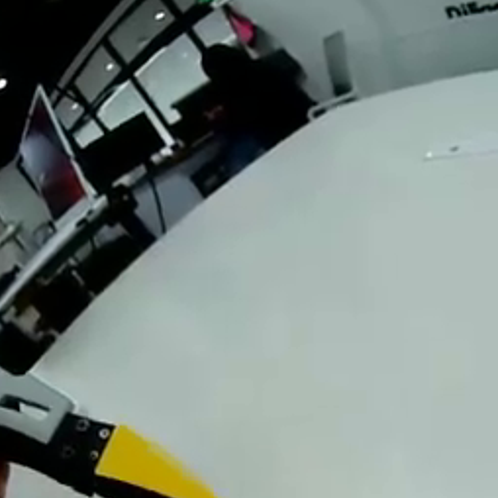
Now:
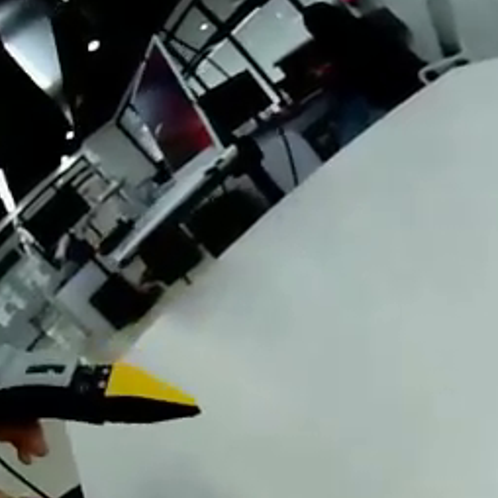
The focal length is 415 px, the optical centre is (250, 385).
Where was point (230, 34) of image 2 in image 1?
[133, 75]
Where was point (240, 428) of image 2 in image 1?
hidden
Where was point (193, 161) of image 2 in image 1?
[69, 212]
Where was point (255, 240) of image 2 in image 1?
[121, 289]
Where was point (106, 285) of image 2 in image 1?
[1, 335]
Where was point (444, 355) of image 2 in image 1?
[253, 392]
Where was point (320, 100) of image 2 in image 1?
[211, 143]
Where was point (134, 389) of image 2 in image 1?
moved
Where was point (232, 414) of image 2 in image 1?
hidden
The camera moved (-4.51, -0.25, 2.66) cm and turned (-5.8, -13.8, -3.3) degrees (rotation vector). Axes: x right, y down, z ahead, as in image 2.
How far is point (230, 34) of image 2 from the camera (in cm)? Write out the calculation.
Same point in image 1: (133, 75)
Lens distortion: too large to triangulate
Depth ≈ 299.8 cm
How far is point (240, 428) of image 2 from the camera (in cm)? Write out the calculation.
Same point in image 1: hidden, so can't triangulate
Depth ≈ 27.9 cm
